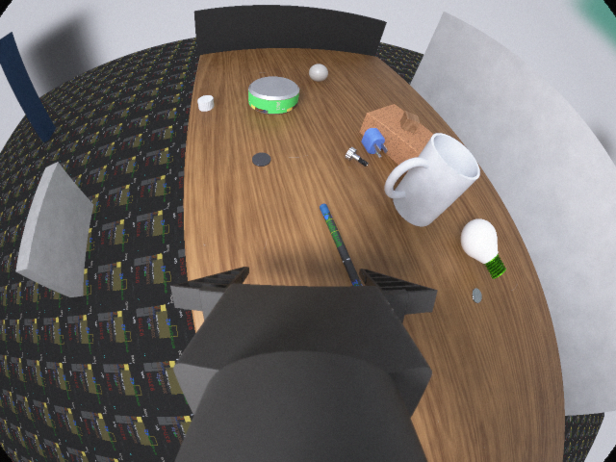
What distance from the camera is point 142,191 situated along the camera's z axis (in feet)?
4.189

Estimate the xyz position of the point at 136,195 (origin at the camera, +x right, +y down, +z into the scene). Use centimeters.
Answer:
(-114.6, -23.4, 125.2)

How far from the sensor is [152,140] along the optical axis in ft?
4.909

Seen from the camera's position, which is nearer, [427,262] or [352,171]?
[427,262]

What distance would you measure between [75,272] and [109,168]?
34.67 inches

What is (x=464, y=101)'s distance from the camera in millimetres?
533

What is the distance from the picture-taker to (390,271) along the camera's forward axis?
0.806 feet

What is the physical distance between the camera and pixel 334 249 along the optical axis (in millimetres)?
248

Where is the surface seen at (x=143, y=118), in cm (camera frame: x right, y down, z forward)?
(-151.8, -103.7, 161.0)

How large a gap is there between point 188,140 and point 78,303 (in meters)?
1.443

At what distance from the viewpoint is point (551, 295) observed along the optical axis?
0.359 m

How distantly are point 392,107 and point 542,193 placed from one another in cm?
46.4

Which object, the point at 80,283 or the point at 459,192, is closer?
the point at 459,192

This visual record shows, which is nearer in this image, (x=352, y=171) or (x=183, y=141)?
(x=352, y=171)

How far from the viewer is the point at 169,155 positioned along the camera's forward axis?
4.733ft

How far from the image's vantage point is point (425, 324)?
222 mm

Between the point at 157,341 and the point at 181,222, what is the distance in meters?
0.678
